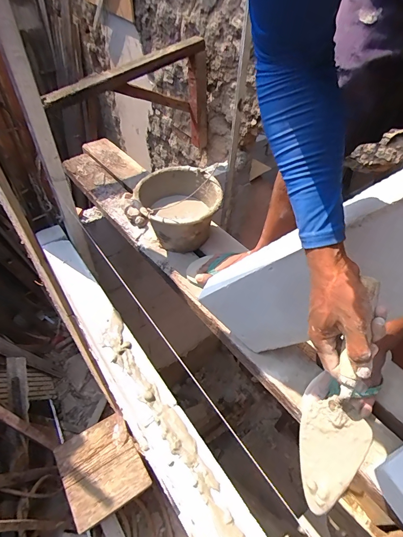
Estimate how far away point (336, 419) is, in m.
0.36
